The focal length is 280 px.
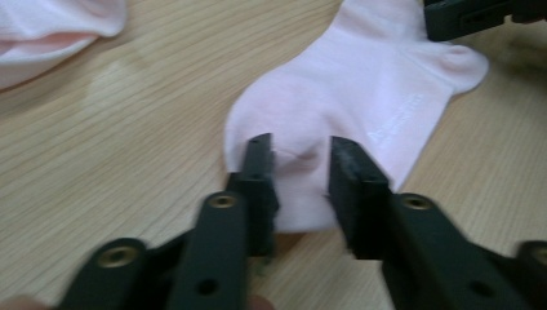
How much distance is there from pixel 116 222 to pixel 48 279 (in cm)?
2.3

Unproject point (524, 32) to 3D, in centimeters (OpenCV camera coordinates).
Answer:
(20.0, -9.8, 22.3)

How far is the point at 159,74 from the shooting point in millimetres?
130

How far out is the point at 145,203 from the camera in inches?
3.90

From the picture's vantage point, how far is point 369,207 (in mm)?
75

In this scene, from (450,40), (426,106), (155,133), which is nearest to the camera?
(155,133)

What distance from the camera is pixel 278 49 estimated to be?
0.507ft

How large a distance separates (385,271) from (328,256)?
31 mm

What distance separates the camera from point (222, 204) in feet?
0.23

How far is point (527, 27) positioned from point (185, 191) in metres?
0.29

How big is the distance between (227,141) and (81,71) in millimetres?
74

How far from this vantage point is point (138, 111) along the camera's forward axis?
11.7 centimetres

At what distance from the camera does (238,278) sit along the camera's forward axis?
4.9cm

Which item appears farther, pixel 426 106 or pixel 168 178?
pixel 426 106

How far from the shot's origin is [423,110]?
0.15 m

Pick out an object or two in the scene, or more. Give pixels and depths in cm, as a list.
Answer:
- crumpled sock (44, 32): 11.5 cm

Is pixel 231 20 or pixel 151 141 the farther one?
pixel 231 20

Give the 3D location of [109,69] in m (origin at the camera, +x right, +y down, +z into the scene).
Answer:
(-0.074, -0.039, 0.126)
